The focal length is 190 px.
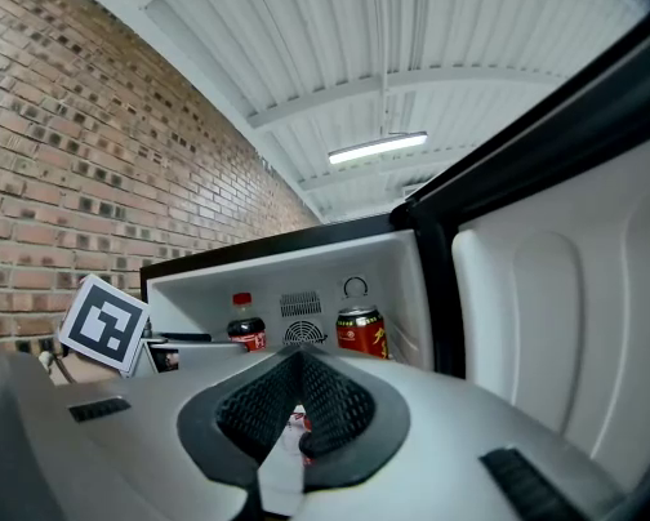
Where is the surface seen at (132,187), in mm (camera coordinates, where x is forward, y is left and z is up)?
(493, 705, 265)

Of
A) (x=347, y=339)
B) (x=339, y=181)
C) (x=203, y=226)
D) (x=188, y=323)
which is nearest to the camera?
(x=347, y=339)

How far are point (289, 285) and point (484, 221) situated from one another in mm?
360

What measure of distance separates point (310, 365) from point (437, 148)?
11.102ft

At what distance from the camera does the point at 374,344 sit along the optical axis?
230 mm

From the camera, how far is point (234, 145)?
1.18 m

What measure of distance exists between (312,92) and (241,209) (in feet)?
4.20

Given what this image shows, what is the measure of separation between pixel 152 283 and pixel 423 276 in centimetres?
36.1

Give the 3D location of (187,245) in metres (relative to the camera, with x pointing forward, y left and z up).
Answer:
(0.753, 0.616, 0.063)

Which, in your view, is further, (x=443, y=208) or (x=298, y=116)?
(x=298, y=116)

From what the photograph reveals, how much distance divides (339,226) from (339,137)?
7.750 feet

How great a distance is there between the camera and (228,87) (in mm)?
1110

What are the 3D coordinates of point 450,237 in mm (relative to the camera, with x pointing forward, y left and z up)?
(118, -83, 14)

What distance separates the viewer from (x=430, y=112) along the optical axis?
1.74m

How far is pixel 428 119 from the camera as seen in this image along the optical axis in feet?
6.05

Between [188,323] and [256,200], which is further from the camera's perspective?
[256,200]

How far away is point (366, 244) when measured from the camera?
194mm

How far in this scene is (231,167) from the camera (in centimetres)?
113.6

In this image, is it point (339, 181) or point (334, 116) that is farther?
point (339, 181)

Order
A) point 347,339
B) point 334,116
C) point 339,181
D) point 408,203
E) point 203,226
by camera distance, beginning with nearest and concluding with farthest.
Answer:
point 408,203 → point 347,339 → point 203,226 → point 334,116 → point 339,181

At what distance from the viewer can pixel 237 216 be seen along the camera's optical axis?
116.9 cm

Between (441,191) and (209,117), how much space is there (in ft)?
4.66

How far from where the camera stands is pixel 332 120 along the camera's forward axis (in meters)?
1.79
